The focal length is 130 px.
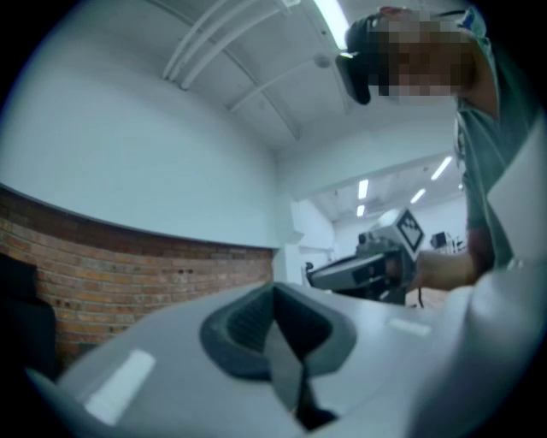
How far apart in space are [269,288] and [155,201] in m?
0.846

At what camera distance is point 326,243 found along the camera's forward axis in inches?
159.29

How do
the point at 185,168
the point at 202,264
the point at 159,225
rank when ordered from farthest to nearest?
1. the point at 202,264
2. the point at 185,168
3. the point at 159,225

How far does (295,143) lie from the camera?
79.08 inches

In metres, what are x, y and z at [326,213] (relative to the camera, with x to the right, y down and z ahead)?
(2.152, -0.227, 5.070)

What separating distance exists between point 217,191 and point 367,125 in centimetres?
213.5

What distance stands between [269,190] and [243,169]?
20.28 inches

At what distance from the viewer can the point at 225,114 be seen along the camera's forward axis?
4.161ft

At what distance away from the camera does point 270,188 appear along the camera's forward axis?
1804 millimetres

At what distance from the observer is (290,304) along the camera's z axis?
0.081 metres

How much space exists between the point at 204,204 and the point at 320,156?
1663mm

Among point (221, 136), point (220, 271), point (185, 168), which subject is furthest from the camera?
point (221, 136)

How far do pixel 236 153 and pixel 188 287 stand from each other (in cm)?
135.0

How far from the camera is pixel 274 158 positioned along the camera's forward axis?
2207 millimetres

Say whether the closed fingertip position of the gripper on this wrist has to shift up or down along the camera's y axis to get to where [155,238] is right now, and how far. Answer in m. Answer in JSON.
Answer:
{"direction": "down", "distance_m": 0.068}

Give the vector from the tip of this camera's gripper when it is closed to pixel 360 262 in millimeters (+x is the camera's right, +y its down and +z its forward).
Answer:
(108, 5, 40)

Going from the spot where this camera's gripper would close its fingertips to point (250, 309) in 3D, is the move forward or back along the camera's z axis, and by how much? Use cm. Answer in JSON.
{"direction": "back", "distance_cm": 3.7}

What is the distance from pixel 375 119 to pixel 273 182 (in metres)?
1.815

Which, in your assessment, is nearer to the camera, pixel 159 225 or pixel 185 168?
pixel 159 225

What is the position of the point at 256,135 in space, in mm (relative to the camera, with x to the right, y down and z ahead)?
(-264, -1318, 1821)

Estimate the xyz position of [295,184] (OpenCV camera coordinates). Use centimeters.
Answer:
(32.3, -51.6, 186.8)

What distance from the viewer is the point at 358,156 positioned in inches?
55.14

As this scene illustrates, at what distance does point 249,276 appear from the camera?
125.8 centimetres

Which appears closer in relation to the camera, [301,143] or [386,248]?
[386,248]

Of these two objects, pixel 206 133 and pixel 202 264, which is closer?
pixel 202 264

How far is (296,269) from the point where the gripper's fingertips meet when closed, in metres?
1.777

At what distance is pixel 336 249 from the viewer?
5665 mm
